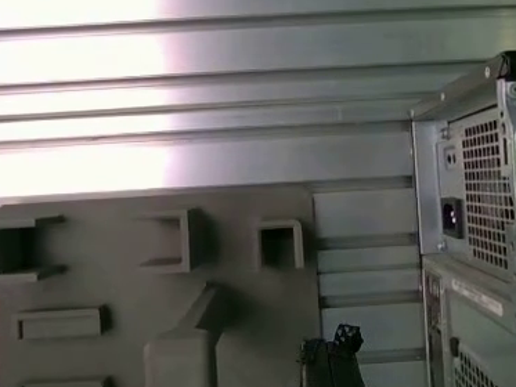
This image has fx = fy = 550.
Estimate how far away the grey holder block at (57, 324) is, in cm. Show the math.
Physical span ~ 5.9 cm
Endpoints: (15, 327), (106, 321)
Span in the image = sqrt((106 - 15)**2 + (327 - 321)**2) = 91 px
Distance = focal length * physical span / span in the image = 550 * 5.9 / 91 = 35.7 cm
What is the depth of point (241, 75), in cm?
38.7
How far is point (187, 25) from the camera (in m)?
0.389
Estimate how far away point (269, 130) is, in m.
0.386
